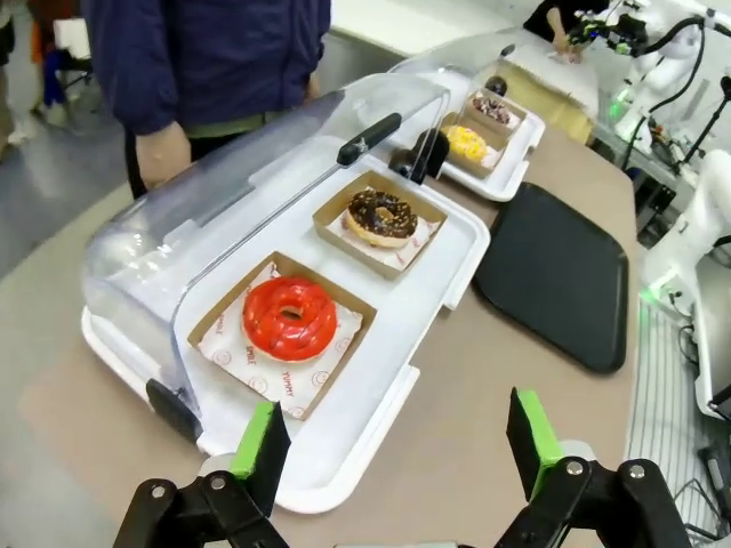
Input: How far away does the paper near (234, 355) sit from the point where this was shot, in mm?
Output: 378 millimeters.
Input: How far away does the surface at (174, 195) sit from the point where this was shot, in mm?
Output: 268 millimeters.
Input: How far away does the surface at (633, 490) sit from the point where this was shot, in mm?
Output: 80 millimeters.
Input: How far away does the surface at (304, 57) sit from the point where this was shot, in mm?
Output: 596 millimeters.
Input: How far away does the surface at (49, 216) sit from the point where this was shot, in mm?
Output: 1347 millimeters.
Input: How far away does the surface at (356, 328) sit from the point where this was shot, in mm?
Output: 431 millimeters.
